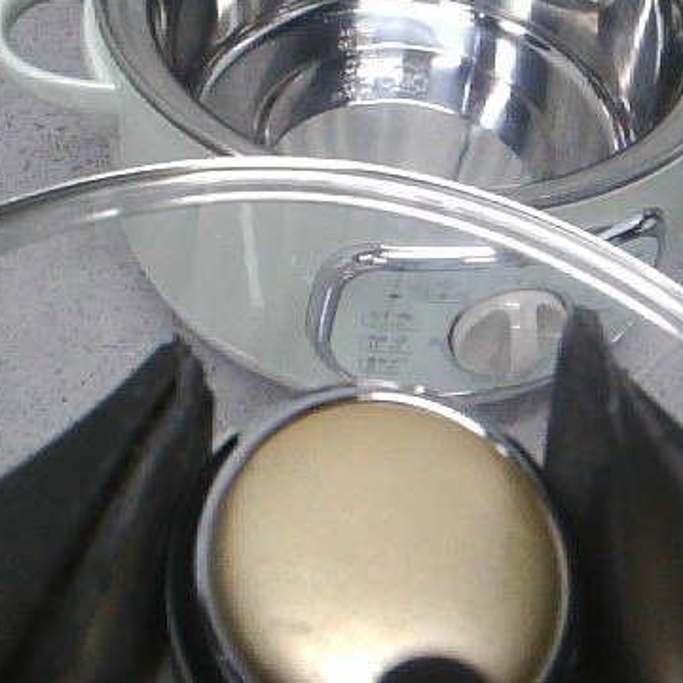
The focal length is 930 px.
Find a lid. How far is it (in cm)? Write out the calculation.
Location: (382, 556)
Opposite edges: (194, 549), (566, 549)
Size in the image = 566 - 194 = 372 px
True size ≈ 3.8 cm
Depth = focal length · true size / size in the image = 930 · 3.8 / 372 = 9.5 cm
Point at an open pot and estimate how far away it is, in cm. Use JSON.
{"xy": [418, 44], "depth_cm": 45.1}
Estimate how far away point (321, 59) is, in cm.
44.5
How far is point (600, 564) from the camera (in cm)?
9.8
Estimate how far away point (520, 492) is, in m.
0.100
